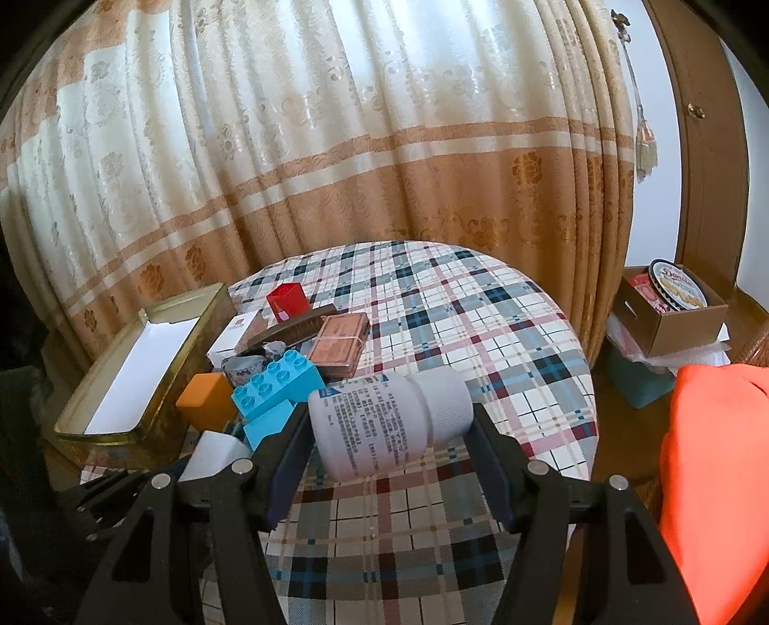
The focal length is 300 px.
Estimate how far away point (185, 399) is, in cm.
20.1
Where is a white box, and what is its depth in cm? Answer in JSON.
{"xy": [244, 326], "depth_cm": 30.9}
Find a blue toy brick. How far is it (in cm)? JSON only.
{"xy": [268, 424], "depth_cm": 17.3}
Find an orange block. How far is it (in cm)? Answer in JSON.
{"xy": [206, 404], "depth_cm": 19.8}
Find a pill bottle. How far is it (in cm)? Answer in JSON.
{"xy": [372, 424], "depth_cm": 9.2}
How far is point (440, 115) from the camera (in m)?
0.479
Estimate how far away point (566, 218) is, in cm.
52.4
